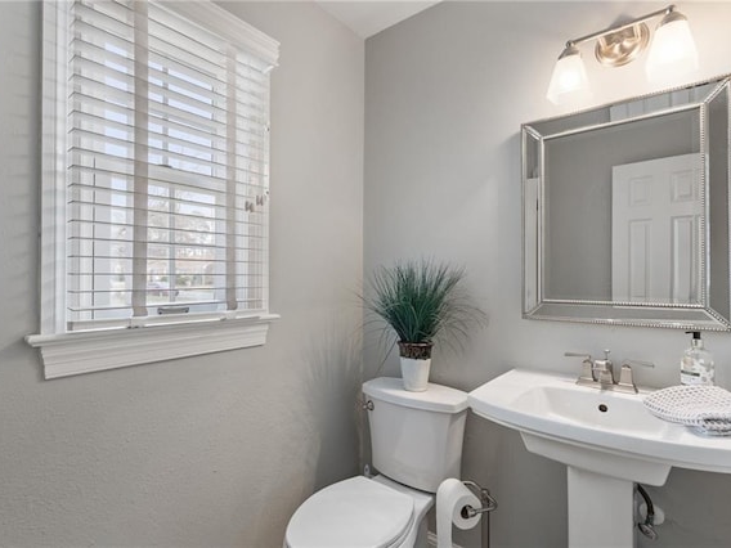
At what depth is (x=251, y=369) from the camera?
1470 millimetres

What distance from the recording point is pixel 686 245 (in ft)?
3.99

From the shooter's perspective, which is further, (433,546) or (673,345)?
(433,546)

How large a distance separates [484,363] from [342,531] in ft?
2.64

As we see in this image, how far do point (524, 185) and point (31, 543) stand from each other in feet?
5.94

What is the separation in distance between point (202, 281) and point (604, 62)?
1528 mm

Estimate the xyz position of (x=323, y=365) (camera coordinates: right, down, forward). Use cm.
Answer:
(-19, 41, 177)

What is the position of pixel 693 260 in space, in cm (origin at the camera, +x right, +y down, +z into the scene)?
(97, -4, 121)

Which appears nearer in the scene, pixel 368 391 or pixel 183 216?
pixel 183 216

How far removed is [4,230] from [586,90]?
1769mm

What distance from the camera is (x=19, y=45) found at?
0.94m

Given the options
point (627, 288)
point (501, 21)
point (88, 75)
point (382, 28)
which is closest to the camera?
point (88, 75)

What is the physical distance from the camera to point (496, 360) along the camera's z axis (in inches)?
62.5

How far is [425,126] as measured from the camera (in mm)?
1783

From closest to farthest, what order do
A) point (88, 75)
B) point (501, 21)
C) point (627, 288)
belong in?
point (88, 75), point (627, 288), point (501, 21)

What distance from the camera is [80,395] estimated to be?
104 cm

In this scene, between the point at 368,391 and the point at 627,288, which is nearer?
the point at 627,288

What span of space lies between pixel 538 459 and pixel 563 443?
0.53m

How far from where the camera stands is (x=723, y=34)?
1184mm

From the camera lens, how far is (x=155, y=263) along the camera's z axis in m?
1.20

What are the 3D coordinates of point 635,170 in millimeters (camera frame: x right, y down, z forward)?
(872, -336, 1317)

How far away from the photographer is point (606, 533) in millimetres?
1088

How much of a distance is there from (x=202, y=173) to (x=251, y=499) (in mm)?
1190
